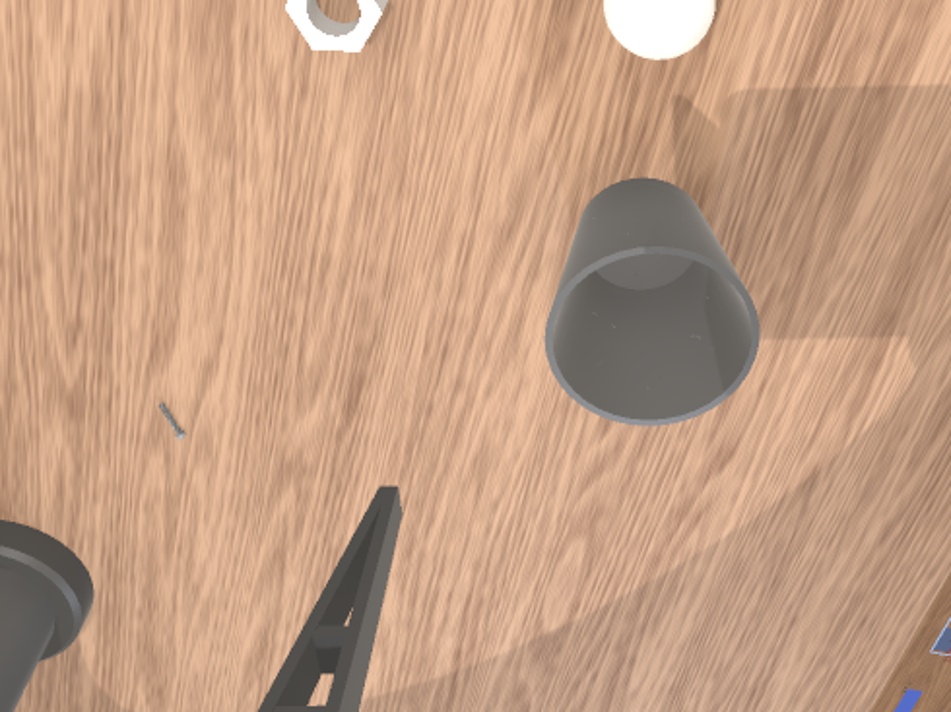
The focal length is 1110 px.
> Does the cup @ (649, 309) lie closer than 60 centimetres to the tips of the claw?
yes
> Give the lateral move that would center the gripper on the nut @ (323, 26). Spell it out.
left twelve centimetres
> How far to the side of the end effector does the bolt @ (171, 421) lie? Spell it out.
left twenty-three centimetres
